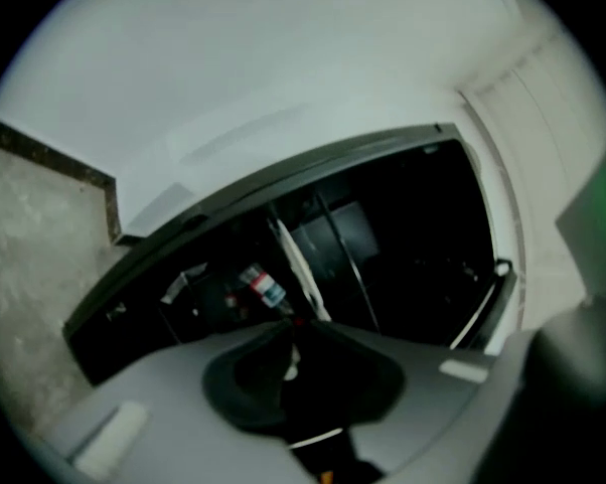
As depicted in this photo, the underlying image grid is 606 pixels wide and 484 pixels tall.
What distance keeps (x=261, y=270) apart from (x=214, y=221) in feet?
0.93

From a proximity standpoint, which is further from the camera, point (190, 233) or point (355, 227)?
point (355, 227)

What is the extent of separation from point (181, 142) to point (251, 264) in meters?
0.52

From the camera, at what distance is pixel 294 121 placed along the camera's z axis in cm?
51.6

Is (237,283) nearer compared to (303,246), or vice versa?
(237,283)

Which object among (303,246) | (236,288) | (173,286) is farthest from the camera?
(303,246)

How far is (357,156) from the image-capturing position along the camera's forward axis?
0.502 feet

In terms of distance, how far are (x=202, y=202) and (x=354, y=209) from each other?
442mm

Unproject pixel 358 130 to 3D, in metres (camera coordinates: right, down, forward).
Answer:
(0.240, -0.484, 0.549)

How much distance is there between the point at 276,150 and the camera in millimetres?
511

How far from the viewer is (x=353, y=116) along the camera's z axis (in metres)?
0.55

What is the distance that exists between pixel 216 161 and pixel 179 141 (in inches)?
6.64

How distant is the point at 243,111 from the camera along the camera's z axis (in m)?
0.44

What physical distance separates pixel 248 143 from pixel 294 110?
0.23 metres

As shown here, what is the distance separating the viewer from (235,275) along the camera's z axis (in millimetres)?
377

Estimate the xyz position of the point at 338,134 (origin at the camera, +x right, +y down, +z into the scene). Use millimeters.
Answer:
(146, -442, 538)

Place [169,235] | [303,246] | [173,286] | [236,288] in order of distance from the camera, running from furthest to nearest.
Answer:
[303,246], [236,288], [173,286], [169,235]

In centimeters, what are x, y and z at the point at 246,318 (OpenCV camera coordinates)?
(-15.4, 20.7, 36.7)

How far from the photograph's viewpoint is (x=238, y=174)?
49.6 cm

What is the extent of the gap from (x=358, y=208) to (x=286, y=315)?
1.314 ft

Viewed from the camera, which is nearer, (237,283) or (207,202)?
(207,202)

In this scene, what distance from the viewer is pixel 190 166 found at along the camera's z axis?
465 millimetres

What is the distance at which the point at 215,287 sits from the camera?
392mm
